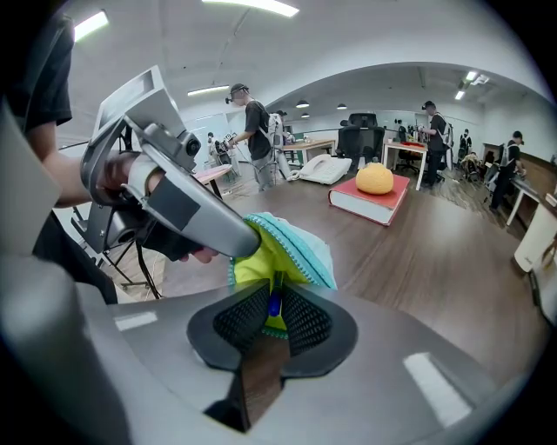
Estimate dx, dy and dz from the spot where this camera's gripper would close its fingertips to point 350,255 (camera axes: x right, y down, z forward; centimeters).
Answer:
(13.8, 1.7, 11.1)

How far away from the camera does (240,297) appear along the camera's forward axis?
7.3 centimetres

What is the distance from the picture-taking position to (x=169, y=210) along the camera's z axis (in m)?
0.06

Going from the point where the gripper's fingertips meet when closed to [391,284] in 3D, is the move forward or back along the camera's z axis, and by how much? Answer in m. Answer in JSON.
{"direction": "forward", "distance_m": 0.045}

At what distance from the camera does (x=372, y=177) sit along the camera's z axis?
27.6cm

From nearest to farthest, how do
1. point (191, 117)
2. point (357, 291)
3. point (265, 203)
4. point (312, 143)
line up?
point (357, 291) → point (265, 203) → point (312, 143) → point (191, 117)

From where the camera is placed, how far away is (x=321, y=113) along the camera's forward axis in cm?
390.2

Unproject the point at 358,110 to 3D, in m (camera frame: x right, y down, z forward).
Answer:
(2.662, -3.593, 3.257)

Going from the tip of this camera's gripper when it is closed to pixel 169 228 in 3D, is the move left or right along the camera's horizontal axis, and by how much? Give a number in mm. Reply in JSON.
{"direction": "left", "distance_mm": 61}

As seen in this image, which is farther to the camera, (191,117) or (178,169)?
(191,117)

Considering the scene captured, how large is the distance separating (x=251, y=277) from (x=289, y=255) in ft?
0.12

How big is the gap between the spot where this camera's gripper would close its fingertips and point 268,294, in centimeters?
1.4

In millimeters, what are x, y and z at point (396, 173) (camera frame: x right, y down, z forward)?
(2840, -1066, 2440)

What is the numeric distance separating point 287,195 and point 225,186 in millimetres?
3648

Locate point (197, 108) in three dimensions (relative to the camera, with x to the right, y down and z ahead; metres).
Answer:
(-2.806, -3.751, 3.245)

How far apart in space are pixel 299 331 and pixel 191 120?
219.39 inches

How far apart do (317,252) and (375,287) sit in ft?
0.49

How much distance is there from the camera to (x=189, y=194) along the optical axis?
67 millimetres

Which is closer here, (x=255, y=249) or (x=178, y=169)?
(x=178, y=169)

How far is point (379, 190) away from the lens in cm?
27.5

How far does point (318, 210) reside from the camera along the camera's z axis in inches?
14.21

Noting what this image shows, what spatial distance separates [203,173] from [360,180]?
5.738 ft

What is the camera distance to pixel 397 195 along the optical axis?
265 millimetres

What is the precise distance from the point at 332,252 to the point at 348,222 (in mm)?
105

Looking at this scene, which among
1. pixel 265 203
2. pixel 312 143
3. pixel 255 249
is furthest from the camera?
pixel 312 143

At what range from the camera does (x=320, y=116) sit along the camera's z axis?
4.01 m

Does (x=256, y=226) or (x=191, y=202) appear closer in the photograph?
(x=191, y=202)
